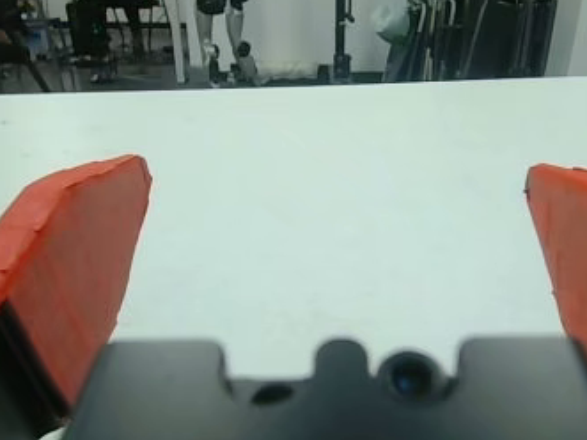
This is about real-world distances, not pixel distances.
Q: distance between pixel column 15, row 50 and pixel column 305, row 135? 218.6 centimetres
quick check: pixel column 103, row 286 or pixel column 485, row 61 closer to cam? pixel column 103, row 286
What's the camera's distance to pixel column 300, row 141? 48.9 centimetres
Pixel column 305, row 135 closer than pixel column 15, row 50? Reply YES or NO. YES
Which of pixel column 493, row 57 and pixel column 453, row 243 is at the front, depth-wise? pixel column 453, row 243
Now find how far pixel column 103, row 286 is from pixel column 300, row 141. 39.4 centimetres
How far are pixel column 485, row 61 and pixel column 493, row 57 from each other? 3.1 centimetres
